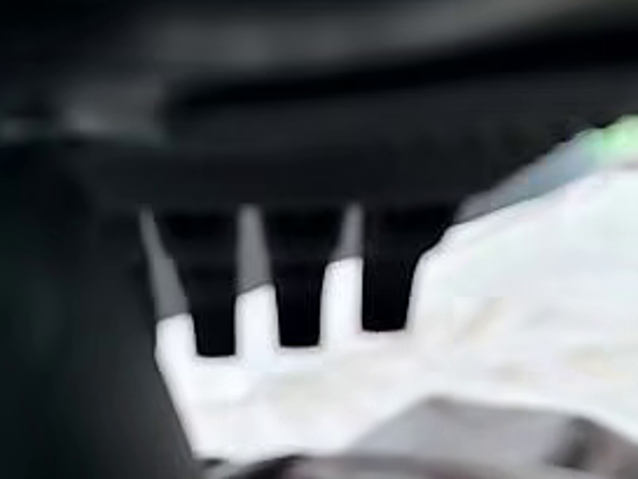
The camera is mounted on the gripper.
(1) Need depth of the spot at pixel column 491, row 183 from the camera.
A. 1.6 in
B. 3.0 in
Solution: B
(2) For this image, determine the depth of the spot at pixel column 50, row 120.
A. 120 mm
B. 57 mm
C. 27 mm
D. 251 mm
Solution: B
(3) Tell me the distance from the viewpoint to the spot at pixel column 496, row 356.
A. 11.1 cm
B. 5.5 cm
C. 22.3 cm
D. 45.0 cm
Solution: D
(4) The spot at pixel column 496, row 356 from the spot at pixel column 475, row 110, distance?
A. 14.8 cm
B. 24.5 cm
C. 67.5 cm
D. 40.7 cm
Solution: D
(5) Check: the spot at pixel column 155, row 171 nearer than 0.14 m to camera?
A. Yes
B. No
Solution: A
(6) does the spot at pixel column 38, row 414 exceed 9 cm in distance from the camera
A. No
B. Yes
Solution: A
